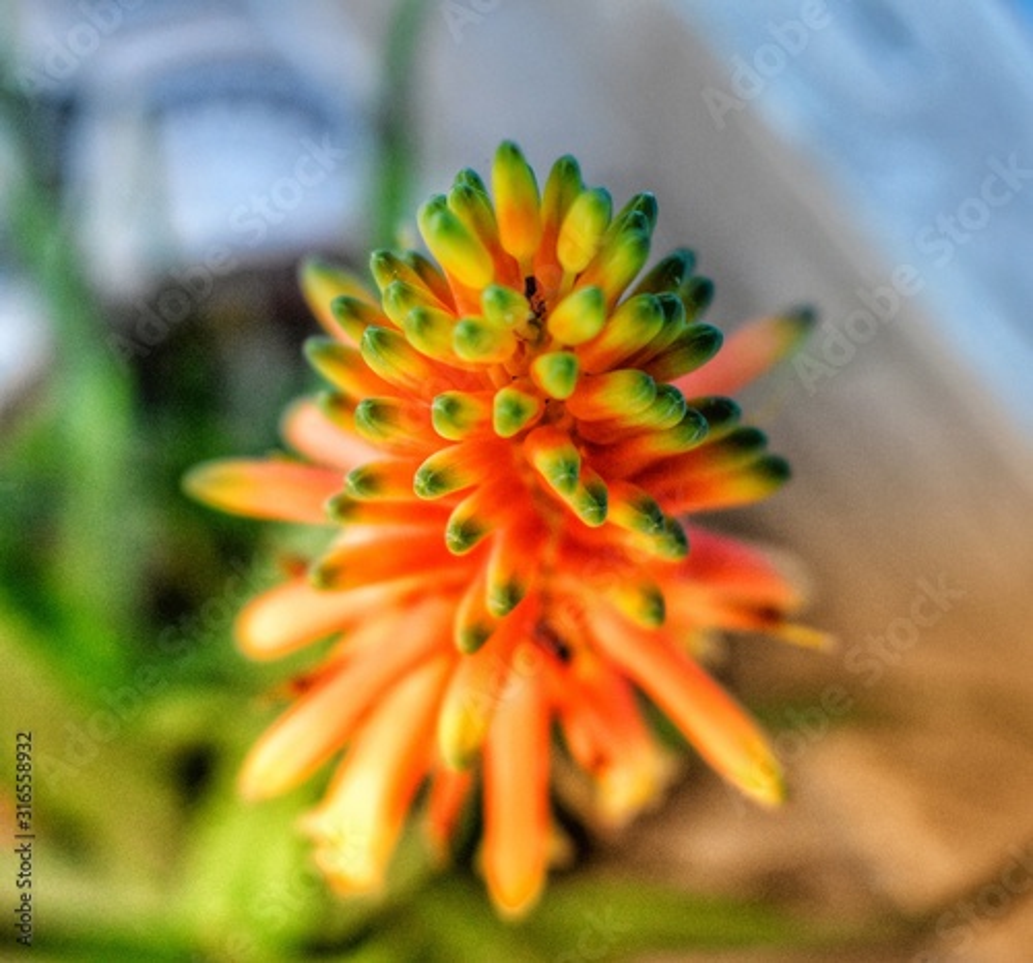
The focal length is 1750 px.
(1) Distance of the orange and yellow petal @ (265, 488) from the lens? A rough figure will do.
Solution: The camera is 214 millimeters from the orange and yellow petal @ (265, 488).
(2) Distance of the green-tipped bud @ (515, 203) from the lens? A rough figure will do.
Solution: The camera is 180 millimeters from the green-tipped bud @ (515, 203).
(3) Distance of the orange tubular floret @ (517, 796) from the lens? A rough figure will do.
Solution: The camera is 218 millimeters from the orange tubular floret @ (517, 796).
